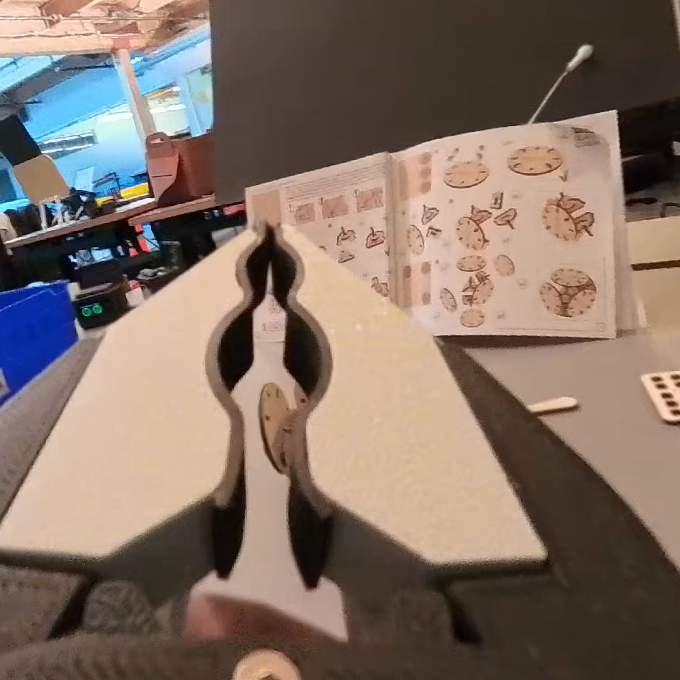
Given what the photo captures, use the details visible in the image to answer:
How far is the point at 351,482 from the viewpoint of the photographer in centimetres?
7.5

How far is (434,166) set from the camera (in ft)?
1.66

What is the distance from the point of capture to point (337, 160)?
0.58m

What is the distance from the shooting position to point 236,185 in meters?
0.64

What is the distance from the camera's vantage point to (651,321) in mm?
455

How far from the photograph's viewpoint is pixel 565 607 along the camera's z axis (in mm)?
66

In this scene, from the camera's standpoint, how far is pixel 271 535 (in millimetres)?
322

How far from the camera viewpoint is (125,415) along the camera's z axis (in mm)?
79
